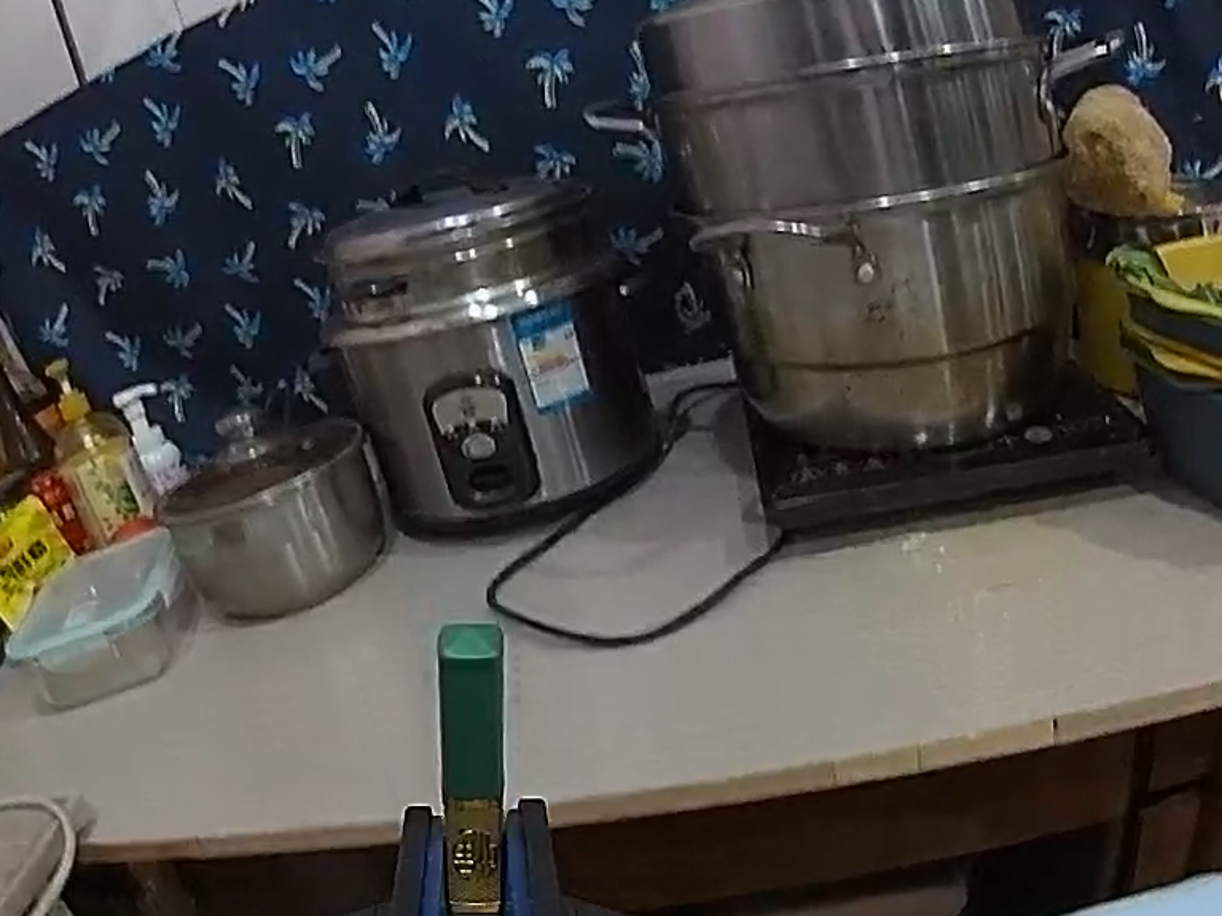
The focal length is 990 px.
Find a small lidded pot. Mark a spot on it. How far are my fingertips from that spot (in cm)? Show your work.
Where the fingertips would meet: pixel (486, 868), depth ≈ 12.9 cm
Small lidded pot: pixel (282, 515), depth ≈ 76.1 cm
Ahead = object depth − fingertip depth = 76.1 − 12.9 = 63.2 cm
Right of the fingertips ≈ -15.4 cm
Down from the fingertips ≈ -9.9 cm
Straight-line distance = √(ahead² + right² + down²) = √(63.2² + (-15.4)² + (-9.9)²) = 65.8 cm
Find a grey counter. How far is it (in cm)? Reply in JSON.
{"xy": [951, 642], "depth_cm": 50.0}
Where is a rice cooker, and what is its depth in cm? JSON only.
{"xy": [473, 387], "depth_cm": 72.3}
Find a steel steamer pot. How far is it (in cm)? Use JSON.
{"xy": [872, 228], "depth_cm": 52.3}
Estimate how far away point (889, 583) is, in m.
0.573
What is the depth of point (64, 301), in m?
1.076
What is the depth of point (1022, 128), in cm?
49.4
